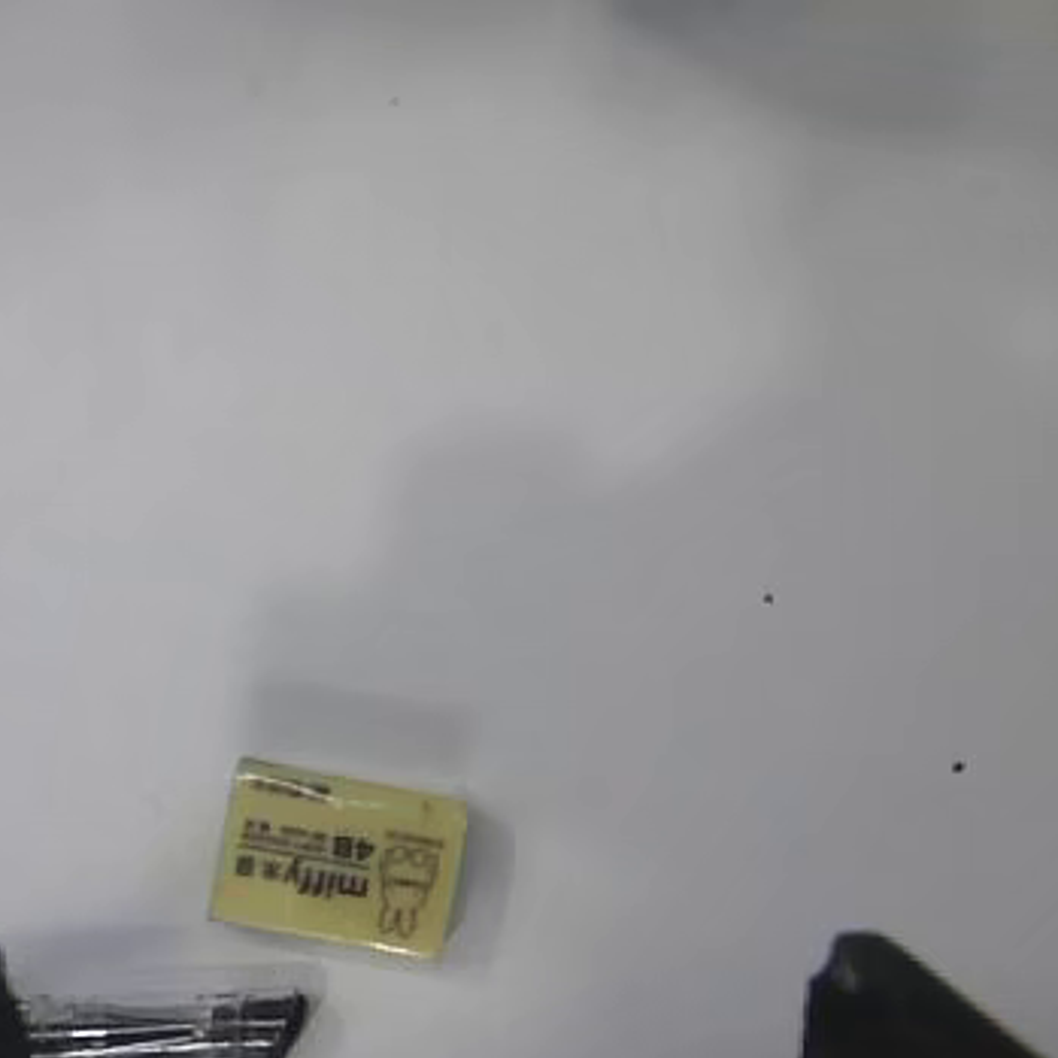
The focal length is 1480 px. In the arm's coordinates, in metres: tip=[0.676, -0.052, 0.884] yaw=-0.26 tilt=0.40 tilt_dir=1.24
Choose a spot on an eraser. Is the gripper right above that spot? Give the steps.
Eraser: pixel (338, 862)
Where the gripper would land: (383, 843)
Gap right in the picture ≈ -0.007 m
Gap up in the picture ≈ -0.003 m
Picture right, in the arm's axes = (cos(yaw), sin(yaw)) = (cos(-0.26), sin(-0.26)) = (0.966, -0.257)
Picture up, in the arm's axes = (-sin(yaw), cos(yaw)) = (0.257, 0.966)
Move = gap right × picture right + gap up × picture up = -0.007 × (0.966, -0.257) + (-0.003) × (0.257, 0.966) = (-0.008, -0.001) m
New position = tip + move = (0.676, -0.052) + (-0.008, -0.001) = (0.668, -0.053) m
Length of the move = √((-0.008)² + (-0.001)²) = 0.008 m
Lined up (within 0.02 m)? 0.008 < 0.02, so yes
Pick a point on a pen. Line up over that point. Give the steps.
Pen: pixel (156, 1047)
Where the gripper would land: (383, 843)
Gap right in the picture ≈ -0.031 m
Gap up in the picture ≈ -0.028 m
Picture right, in the arm's axes = (cos(yaw), sin(yaw)) = (cos(-0.26), sin(-0.26)) = (0.966, -0.257)
Picture up, in the arm's axes = (-sin(yaw), cos(yaw)) = (0.257, 0.966)
Move = gap right × picture right + gap up × picture up = -0.031 × (0.966, -0.257) + (-0.028) × (0.257, 0.966) = (-0.037, -0.019) m
New position = tip + move = (0.676, -0.052) + (-0.037, -0.019) = (0.639, -0.071) m
Length of the move = √((-0.037)² + (-0.019)²) = 0.042 m
Lined up before the move (within 0.02 m)? 0.042 ≥ 0.02, so no
